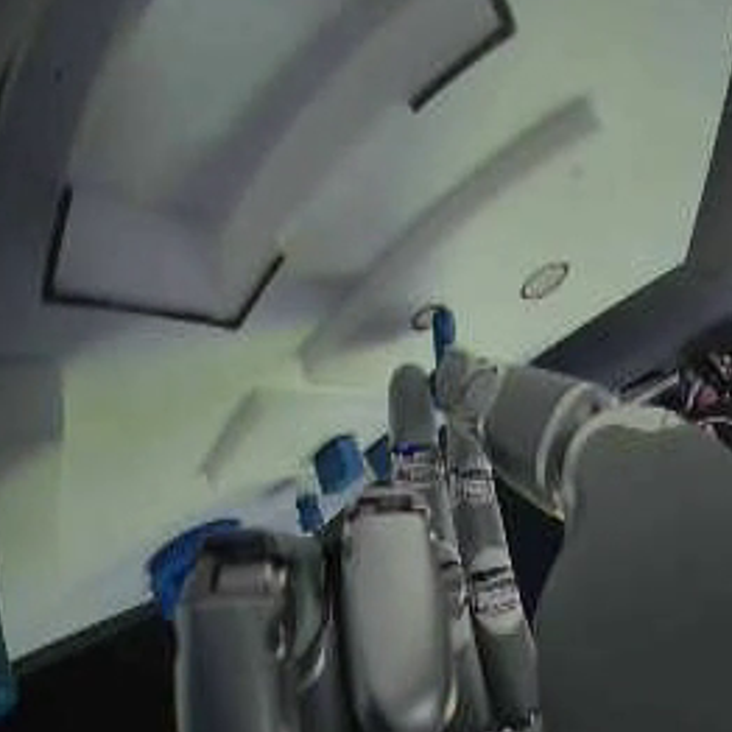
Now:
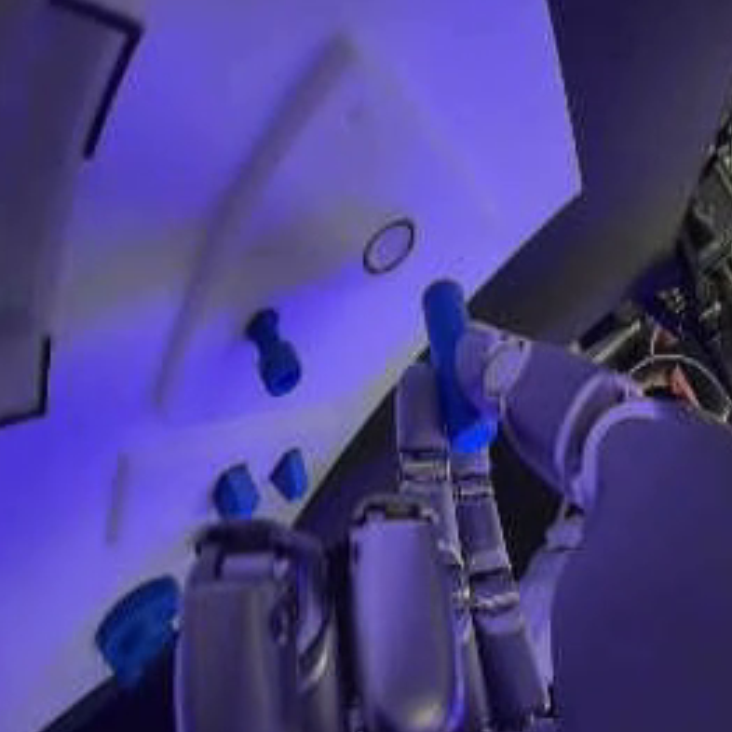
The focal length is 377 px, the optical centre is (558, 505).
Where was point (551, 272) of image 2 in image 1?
[635, 324]
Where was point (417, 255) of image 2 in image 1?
[565, 291]
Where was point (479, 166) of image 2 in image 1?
[626, 230]
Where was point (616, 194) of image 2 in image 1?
[706, 267]
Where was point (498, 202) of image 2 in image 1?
[625, 261]
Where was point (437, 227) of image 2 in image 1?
[579, 272]
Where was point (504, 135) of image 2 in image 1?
[652, 210]
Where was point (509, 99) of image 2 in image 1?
[667, 183]
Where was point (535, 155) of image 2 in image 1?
[665, 229]
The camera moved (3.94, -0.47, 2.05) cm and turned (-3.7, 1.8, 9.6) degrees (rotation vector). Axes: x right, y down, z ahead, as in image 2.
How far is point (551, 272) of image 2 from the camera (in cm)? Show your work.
Same point in image 1: (635, 324)
Lens distortion: too large to triangulate
Estimated depth ≈ 28.2 cm
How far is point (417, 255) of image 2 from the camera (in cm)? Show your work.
Same point in image 1: (565, 291)
Lens distortion: too large to triangulate
Estimated depth ≈ 14.0 cm
